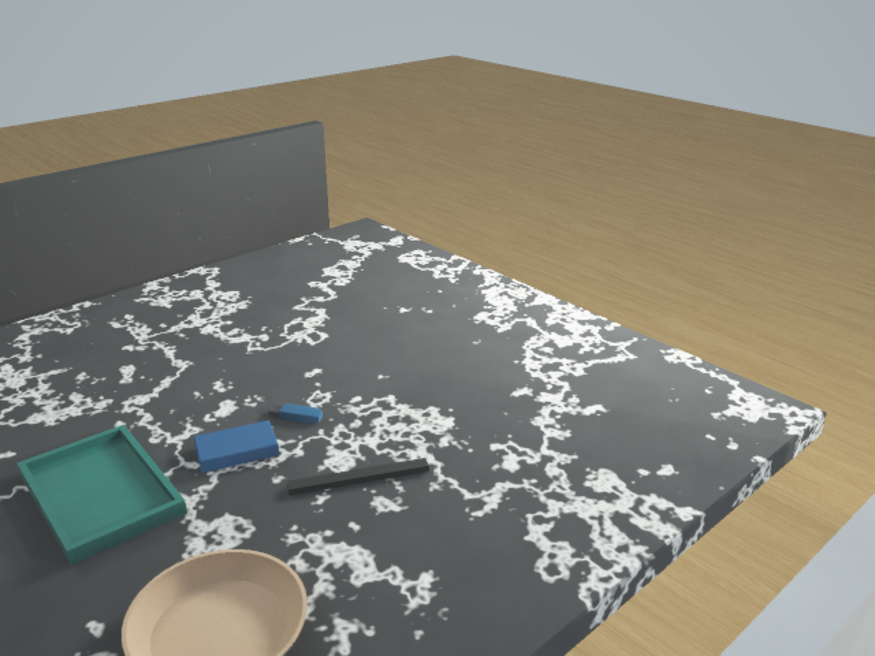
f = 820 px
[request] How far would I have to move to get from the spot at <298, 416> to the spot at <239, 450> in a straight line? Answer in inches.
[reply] 3.0
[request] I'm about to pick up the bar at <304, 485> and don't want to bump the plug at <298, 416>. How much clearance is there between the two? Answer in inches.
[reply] 3.4
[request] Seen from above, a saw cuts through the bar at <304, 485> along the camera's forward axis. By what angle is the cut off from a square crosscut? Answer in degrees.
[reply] 16
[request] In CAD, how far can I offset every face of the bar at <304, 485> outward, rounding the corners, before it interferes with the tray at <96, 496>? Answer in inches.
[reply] 3.3
